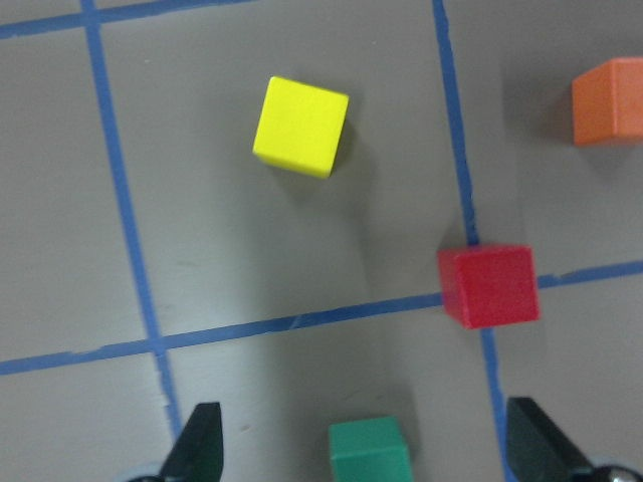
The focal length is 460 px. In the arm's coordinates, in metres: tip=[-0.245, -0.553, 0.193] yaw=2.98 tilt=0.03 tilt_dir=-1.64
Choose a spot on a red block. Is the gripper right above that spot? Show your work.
Red block: pixel (489, 288)
Where the gripper would land: (341, 297)
Error right in the picture ~ 0.093 m
Error up in the picture ~ 0.016 m
Picture right, in the arm's axes = (cos(yaw), sin(yaw)) = (cos(2.98), sin(2.98)) = (-0.987, 0.161)
Picture up, in the arm's axes = (-sin(yaw), cos(yaw)) = (-0.161, -0.987)
Move = error right * picture right + error up * picture up = 0.093 * (-0.987, 0.161) + 0.016 * (-0.161, -0.987) = (-0.094, -0.001) m
New position = tip + move = (-0.245, -0.553) + (-0.094, -0.001) = (-0.339, -0.554) m
Length of the move = sqrt((-0.094)**2 + (-0.001)**2) = 0.094 m
Lined up (within 0.02 m)? 0.094 >= 0.02, so no
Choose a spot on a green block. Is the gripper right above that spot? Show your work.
Green block: pixel (369, 451)
Where the gripper would land: (341, 297)
Error right in the picture ~ 0.017 m
Error up in the picture ~ -0.098 m
Picture right, in the arm's axes = (cos(yaw), sin(yaw)) = (cos(2.98), sin(2.98)) = (-0.987, 0.161)
Picture up, in the arm's axes = (-sin(yaw), cos(yaw)) = (-0.161, -0.987)
Move = error right * picture right + error up * picture up = 0.017 * (-0.987, 0.161) + (-0.098) * (-0.161, -0.987) = (-0.001, 0.099) m
New position = tip + move = (-0.245, -0.553) + (-0.001, 0.099) = (-0.246, -0.454) m
Length of the move = sqrt((-0.001)**2 + 0.099**2) = 0.099 m
Lined up (within 0.02 m)? 0.099 >= 0.02, so no
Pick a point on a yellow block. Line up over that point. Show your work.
Yellow block: pixel (302, 114)
Where the gripper would land: (341, 297)
Error right in the picture ~ -0.026 m
Error up in the picture ~ 0.128 m
Picture right, in the arm's axes = (cos(yaw), sin(yaw)) = (cos(2.98), sin(2.98)) = (-0.987, 0.161)
Picture up, in the arm's axes = (-sin(yaw), cos(yaw)) = (-0.161, -0.987)
Move = error right * picture right + error up * picture up = -0.026 * (-0.987, 0.161) + 0.128 * (-0.161, -0.987) = (0.005, -0.131) m
New position = tip + move = (-0.245, -0.553) + (0.005, -0.131) = (-0.240, -0.684) m
Length of the move = sqrt(0.005**2 + (-0.131)**2) = 0.131 m
Already lined up (within 0.02 m)? 0.131 >= 0.02, so no
